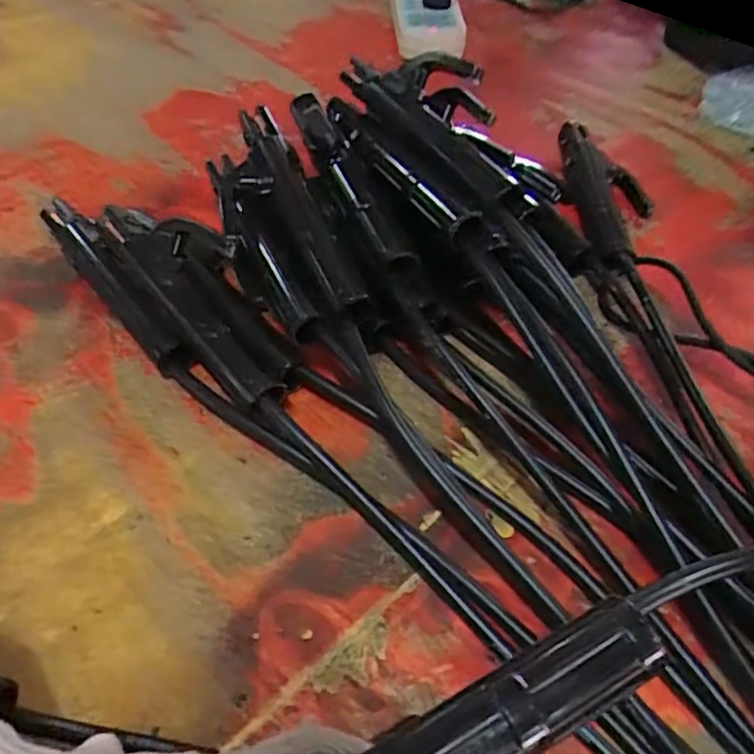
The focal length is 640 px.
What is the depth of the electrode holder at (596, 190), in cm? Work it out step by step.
Endpoints: (561, 127), (635, 255)
Real span ≈ 12.9 cm
Apparent span = √((635 - 561)² + (255 - 127)²) = 148 px
Depth = focal length × real span / apparent span = 640 × 12.9 / 148 = 55.8 cm
